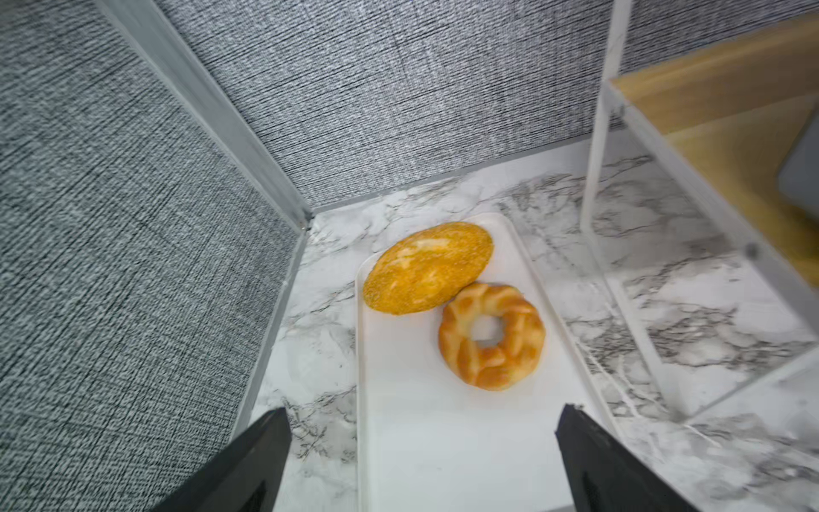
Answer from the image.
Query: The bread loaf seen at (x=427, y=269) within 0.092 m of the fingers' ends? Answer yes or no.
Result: No
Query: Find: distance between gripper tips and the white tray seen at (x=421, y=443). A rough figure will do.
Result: About 7 in from the white tray seen at (x=421, y=443).
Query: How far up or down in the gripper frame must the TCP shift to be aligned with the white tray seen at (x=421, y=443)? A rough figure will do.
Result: In gripper coordinates, the vertical correction needed to align with the white tray seen at (x=421, y=443) is 6 in down.
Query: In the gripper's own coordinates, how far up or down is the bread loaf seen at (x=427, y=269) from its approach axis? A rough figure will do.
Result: For the arm to point straight at the bread loaf seen at (x=427, y=269), its up/down shift in the gripper's own frame is 2 in down.
